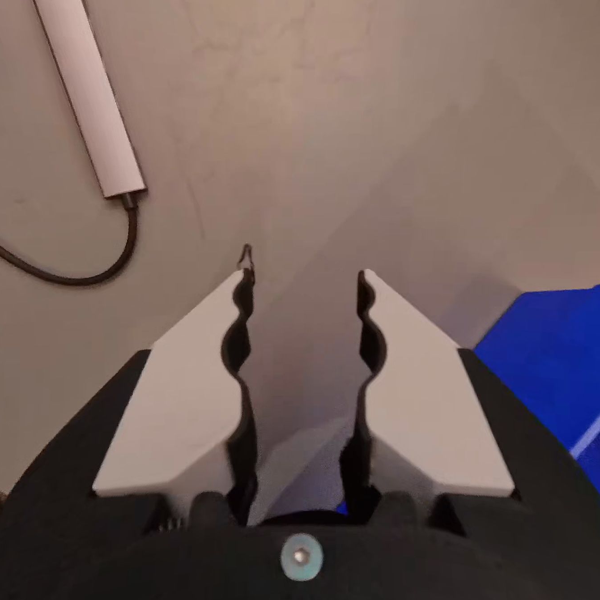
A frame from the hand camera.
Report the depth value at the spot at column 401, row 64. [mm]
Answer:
210 millimeters.
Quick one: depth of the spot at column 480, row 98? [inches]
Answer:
About 8.6 inches from the camera.
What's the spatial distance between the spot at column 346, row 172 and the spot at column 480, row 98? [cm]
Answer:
About 9.5 centimeters apart.
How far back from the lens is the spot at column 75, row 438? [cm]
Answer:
6.9 centimeters.
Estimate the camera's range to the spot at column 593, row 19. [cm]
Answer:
22.4 centimeters.
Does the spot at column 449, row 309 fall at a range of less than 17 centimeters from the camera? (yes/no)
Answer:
no
